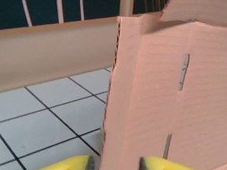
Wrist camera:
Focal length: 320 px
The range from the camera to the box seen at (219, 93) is 206 mm.
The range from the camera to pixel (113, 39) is 793 mm.
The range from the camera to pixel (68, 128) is 522 mm.
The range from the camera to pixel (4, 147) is 468 mm.
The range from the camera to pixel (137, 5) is 803 mm.
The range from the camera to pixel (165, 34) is 147 mm.
